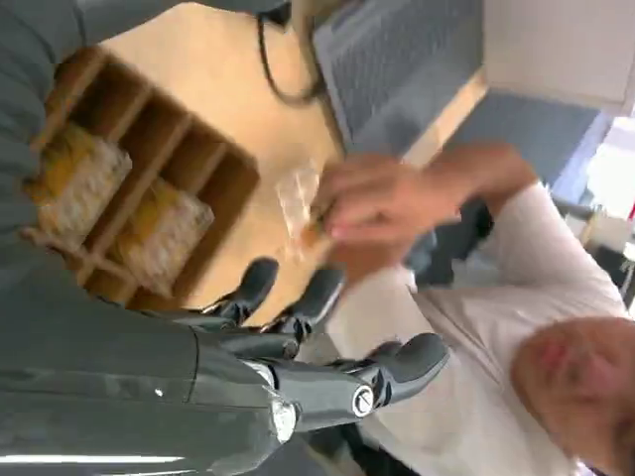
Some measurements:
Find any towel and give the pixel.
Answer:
no towel visible
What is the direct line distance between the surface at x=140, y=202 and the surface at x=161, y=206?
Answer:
about 1.2 centimetres
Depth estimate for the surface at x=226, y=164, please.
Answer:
about 27.2 centimetres
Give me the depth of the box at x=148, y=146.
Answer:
about 23.9 centimetres
